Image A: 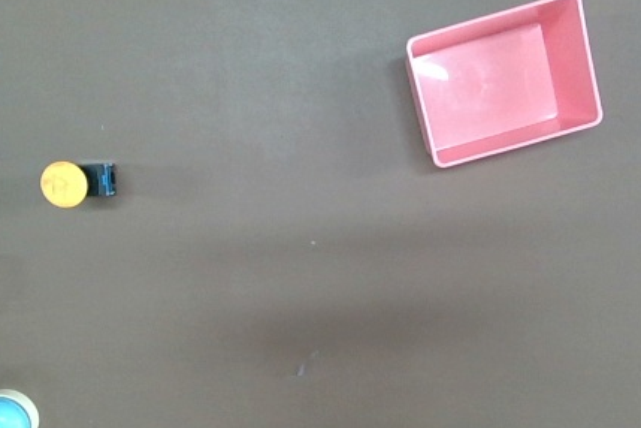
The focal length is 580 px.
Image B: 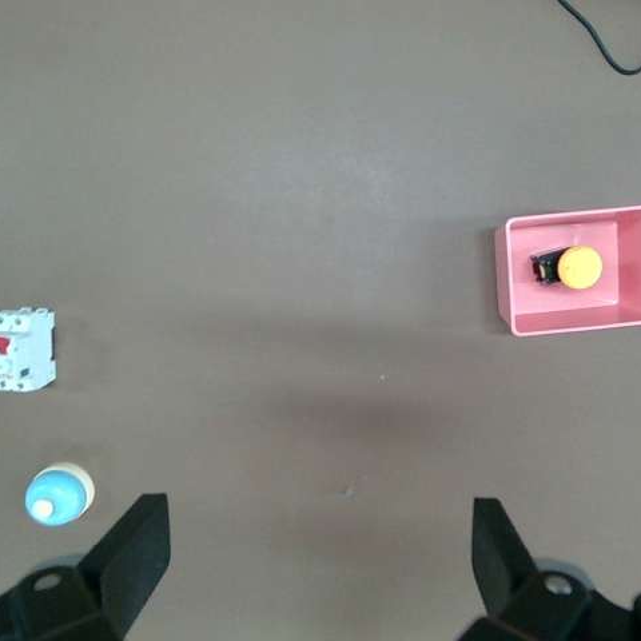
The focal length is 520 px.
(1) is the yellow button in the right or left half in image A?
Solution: left
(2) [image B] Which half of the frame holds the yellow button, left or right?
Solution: right
